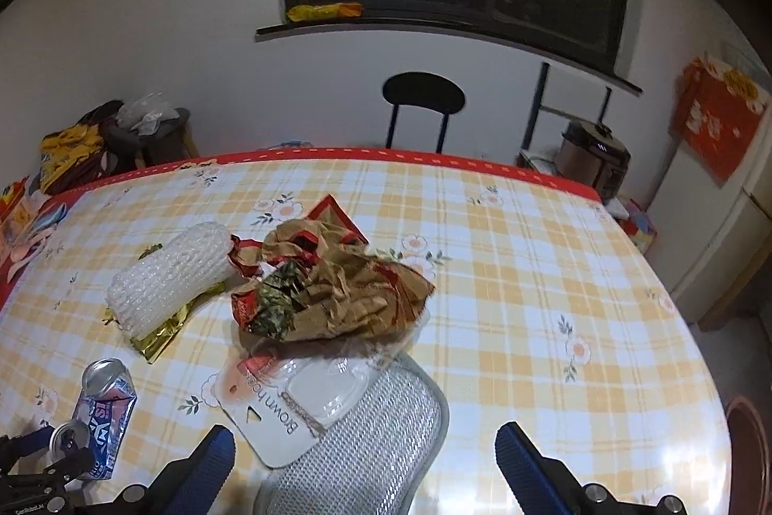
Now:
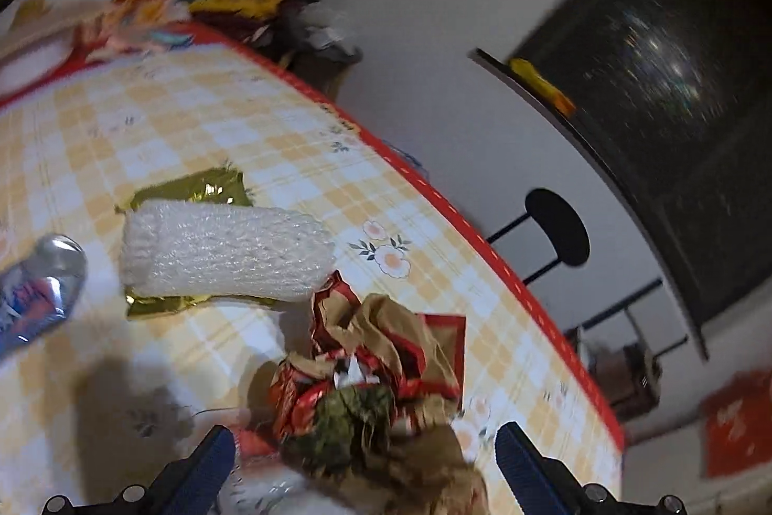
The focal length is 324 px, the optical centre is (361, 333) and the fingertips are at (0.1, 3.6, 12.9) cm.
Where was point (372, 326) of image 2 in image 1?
[273, 244]
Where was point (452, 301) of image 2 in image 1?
[345, 199]
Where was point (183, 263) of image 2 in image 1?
[147, 292]
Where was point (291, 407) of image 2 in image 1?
[245, 311]
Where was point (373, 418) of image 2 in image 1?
[291, 280]
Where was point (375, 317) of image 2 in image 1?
[274, 239]
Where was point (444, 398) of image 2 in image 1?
[341, 243]
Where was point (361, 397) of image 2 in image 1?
[278, 276]
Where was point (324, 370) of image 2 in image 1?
[252, 282]
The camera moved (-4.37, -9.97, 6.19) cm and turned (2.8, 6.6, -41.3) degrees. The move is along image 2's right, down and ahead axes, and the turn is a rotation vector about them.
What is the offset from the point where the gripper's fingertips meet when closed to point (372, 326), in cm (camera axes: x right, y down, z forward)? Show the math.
In image 1: (273, 244)
Lens distortion: too large to triangulate
Depth ≈ 18.8 cm
Right of the camera = (x - centre x) × depth / focal length = (372 - 361) × 18.8 / 324 = 0.6 cm
Down from the camera = (y - centre y) × depth / focal length = (326 - 333) × 18.8 / 324 = -0.4 cm
From the fingertips = (right, down, depth) - fingertips = (0.6, -0.4, 18.8) - (0.1, 3.6, 12.9) = (0.5, -4.0, 5.9) cm
Would the fingertips close on that exact spot? no
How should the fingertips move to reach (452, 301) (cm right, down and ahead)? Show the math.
In image 1: (345, 199)
Lens distortion: too large to triangulate
Depth ≈ 31.3 cm
Right of the camera ≈ 9.0 cm
Down from the camera ≈ -3.3 cm
From the fingertips = (right, down, depth) - fingertips = (9.0, -3.3, 31.3) - (0.1, 3.6, 12.9) = (8.9, -6.9, 18.4) cm
Would the fingertips close on that exact spot? no
